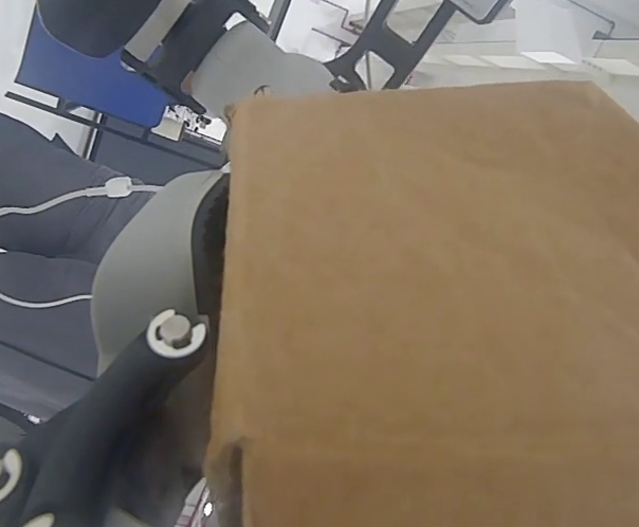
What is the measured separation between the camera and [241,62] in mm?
194

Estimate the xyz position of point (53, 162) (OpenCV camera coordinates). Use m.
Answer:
(-0.481, -0.182, 0.853)

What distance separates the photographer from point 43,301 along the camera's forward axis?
2.372 ft

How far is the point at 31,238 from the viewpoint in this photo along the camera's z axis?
81.5 cm

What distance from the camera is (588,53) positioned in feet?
18.270

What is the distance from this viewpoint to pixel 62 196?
2.686 feet

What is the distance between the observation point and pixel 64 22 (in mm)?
154

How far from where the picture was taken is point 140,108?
746mm

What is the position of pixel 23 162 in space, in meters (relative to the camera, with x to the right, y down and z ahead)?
(-0.525, -0.178, 0.827)

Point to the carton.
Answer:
[542,404]

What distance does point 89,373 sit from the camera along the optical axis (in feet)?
2.350

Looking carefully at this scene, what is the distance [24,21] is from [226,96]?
51.2 centimetres
